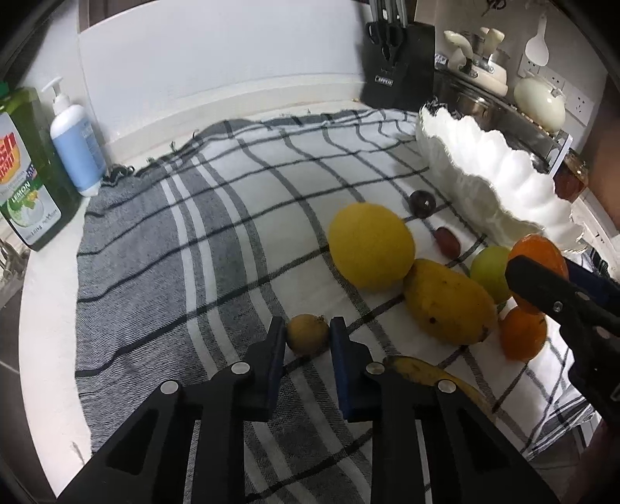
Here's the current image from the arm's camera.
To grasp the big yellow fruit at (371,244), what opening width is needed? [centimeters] 5.1
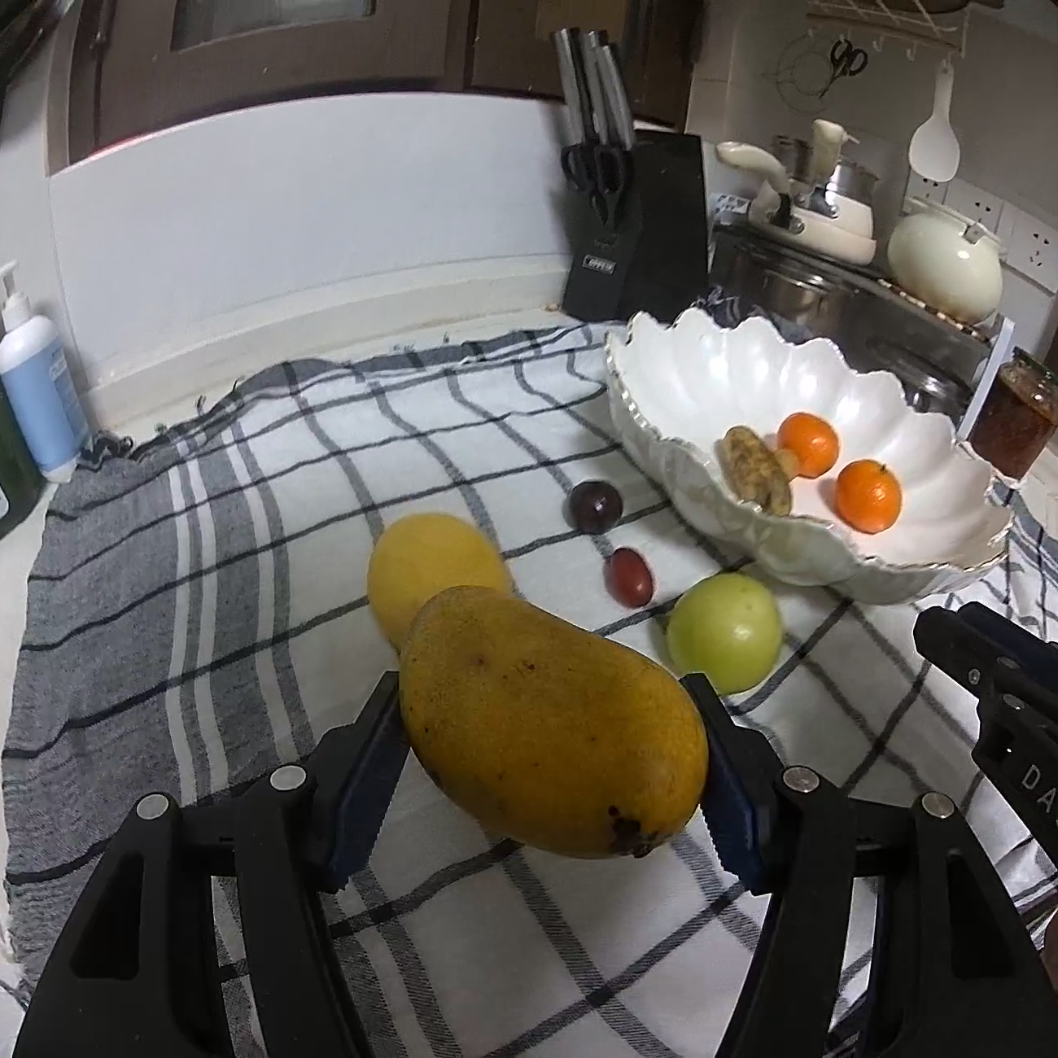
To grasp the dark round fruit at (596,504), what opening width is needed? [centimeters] 2.8
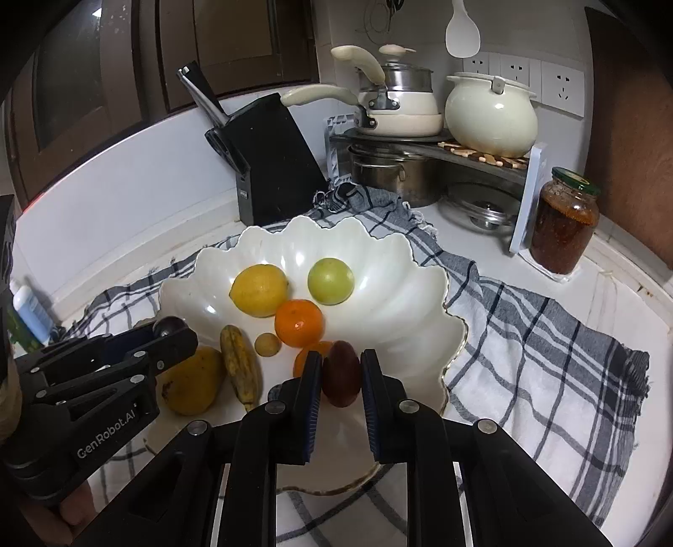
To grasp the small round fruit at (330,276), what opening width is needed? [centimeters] 4.8
